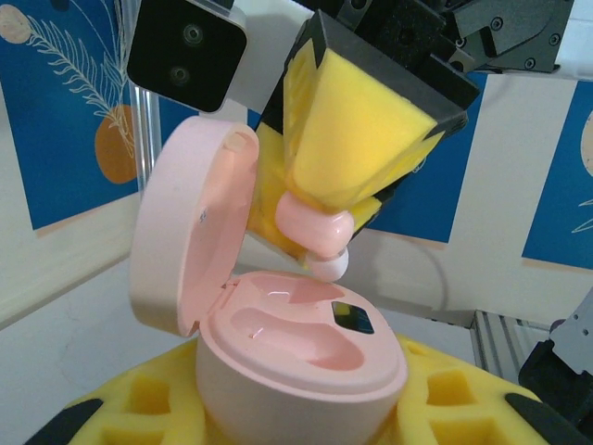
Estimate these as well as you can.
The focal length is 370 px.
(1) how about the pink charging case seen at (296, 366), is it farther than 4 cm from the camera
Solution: yes
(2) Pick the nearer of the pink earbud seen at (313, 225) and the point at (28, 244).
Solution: the pink earbud seen at (313, 225)
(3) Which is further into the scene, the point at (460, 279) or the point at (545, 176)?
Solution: the point at (460, 279)
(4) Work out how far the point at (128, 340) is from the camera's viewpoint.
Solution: around 56 cm
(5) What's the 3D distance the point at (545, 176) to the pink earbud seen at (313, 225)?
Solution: around 65 cm
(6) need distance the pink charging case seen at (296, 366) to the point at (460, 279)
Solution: around 71 cm
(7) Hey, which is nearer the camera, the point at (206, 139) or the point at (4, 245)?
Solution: the point at (206, 139)
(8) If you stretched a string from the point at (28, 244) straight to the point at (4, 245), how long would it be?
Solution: around 4 cm
